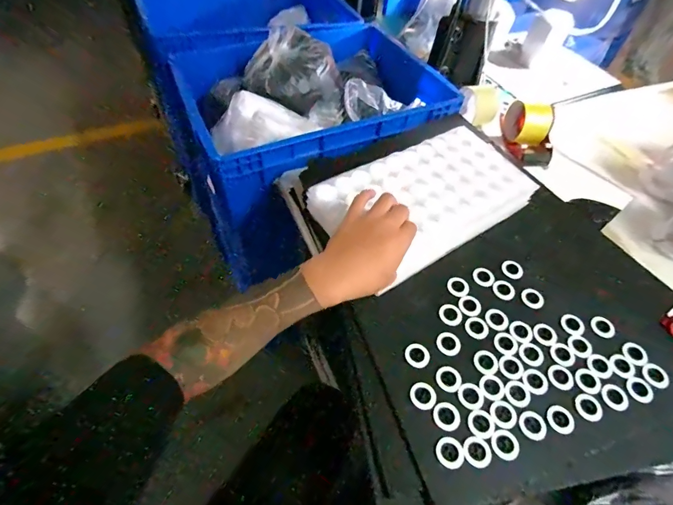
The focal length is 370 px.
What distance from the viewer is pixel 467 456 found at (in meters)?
0.39

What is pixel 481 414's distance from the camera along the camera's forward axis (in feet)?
1.34

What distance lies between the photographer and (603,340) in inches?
18.57

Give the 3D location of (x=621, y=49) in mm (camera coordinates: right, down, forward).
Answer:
(1640, -1167, 2122)

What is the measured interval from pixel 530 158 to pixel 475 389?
54.4 cm

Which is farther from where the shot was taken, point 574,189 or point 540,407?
point 574,189

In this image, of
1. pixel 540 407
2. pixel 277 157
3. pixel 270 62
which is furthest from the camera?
pixel 270 62

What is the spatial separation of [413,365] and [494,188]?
0.29 meters

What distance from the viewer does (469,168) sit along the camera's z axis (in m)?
0.57

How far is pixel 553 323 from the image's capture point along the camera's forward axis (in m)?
0.48

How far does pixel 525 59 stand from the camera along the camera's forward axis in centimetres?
108.6

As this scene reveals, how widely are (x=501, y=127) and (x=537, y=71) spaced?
0.44 meters

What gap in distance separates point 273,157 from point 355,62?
47.3 centimetres

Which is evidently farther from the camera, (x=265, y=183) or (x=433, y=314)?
(x=265, y=183)

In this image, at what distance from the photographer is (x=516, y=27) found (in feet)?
3.90

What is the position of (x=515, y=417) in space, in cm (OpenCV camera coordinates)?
(19.8, 18.2, 40.9)

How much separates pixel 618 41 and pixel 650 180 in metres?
2.00

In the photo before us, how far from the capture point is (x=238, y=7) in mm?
1318

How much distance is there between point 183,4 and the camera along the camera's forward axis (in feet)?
4.01

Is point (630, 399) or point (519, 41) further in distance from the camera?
point (519, 41)

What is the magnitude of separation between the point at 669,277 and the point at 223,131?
831 mm

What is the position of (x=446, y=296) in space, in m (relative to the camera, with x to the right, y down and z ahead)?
(0.146, 0.058, 0.489)

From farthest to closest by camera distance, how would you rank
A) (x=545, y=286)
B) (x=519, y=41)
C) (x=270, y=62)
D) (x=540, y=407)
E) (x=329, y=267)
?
(x=519, y=41) → (x=270, y=62) → (x=545, y=286) → (x=540, y=407) → (x=329, y=267)
